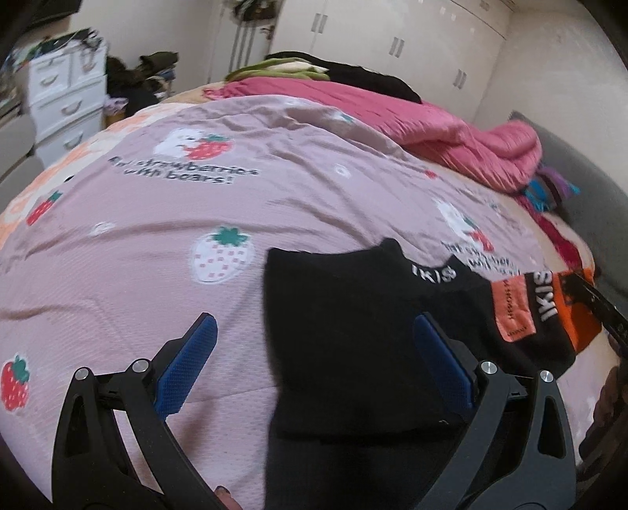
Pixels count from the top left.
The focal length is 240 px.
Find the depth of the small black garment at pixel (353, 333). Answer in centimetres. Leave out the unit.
19.4
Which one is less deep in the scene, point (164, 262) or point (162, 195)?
point (164, 262)
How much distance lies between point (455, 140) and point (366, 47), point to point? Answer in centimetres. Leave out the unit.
178.4
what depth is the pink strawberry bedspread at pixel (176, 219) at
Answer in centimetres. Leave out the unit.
23.8
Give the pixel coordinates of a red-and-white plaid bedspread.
red-and-white plaid bedspread not found
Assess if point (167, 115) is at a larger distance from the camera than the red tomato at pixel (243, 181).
not found
